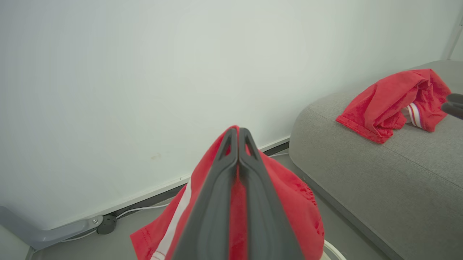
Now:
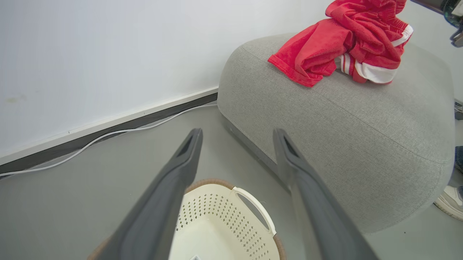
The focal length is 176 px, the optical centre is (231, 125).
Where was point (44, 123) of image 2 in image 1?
[167, 173]
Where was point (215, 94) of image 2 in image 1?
[286, 143]
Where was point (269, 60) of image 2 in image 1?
[336, 120]
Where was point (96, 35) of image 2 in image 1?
[204, 114]
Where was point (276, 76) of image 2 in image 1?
[344, 134]
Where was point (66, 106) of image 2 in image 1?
[181, 160]
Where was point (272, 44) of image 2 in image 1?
[337, 104]
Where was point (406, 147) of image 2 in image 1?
out of view
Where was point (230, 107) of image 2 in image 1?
[302, 158]
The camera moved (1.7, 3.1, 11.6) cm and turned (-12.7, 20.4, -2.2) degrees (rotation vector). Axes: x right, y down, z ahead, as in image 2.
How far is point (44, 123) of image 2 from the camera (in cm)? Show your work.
In image 1: (167, 173)
Lens distortion: too large to triangulate
Depth by eye ≈ 39.0 cm
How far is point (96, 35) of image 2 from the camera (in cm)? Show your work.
In image 1: (204, 114)
Lens distortion: too large to triangulate
Depth by eye ≈ 35.9 cm
